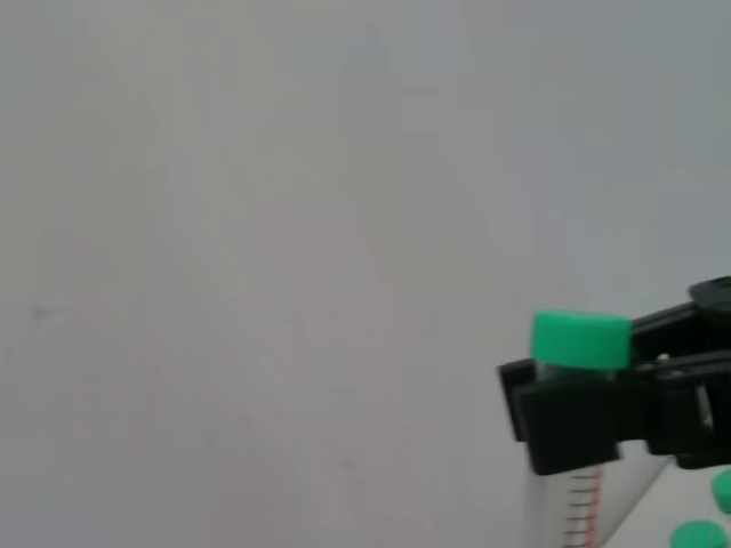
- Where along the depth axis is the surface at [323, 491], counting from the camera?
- 38.3 cm
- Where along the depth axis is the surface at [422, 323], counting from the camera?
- 41.8 cm
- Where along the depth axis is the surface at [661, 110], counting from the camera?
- 51.8 cm
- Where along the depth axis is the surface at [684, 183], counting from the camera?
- 52.6 cm
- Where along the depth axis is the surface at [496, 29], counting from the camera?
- 45.1 cm
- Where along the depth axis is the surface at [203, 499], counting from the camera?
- 35.2 cm
